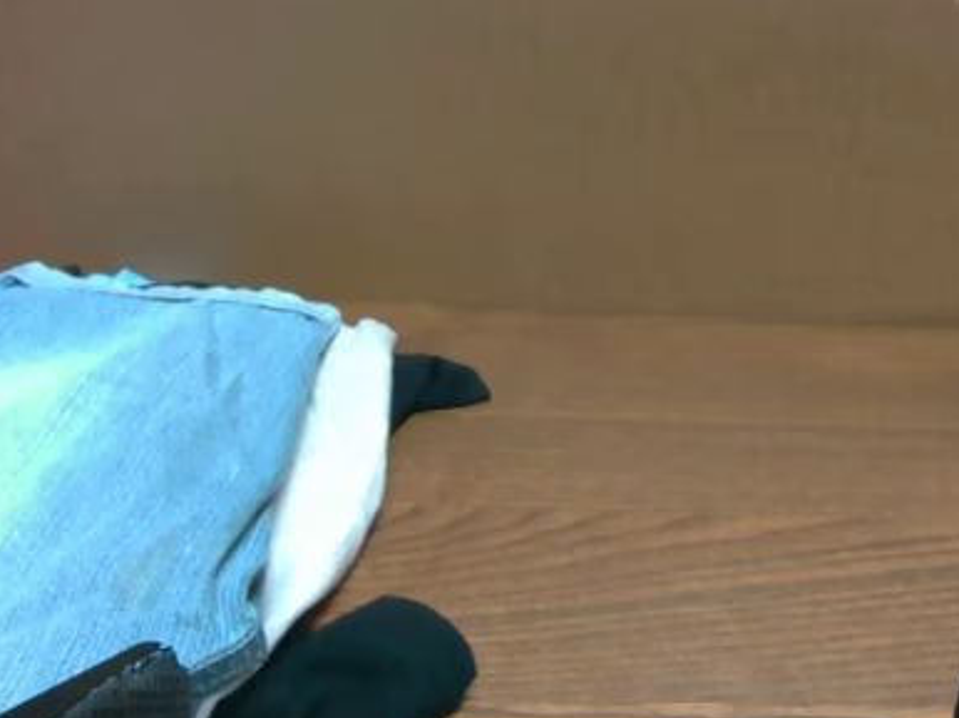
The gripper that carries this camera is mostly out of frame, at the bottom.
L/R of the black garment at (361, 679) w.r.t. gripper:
left
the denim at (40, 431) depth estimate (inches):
13
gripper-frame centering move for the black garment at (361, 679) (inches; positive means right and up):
-3, -5
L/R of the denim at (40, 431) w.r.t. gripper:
left
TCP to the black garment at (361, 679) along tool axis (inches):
5
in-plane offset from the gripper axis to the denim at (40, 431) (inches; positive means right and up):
-9, -3
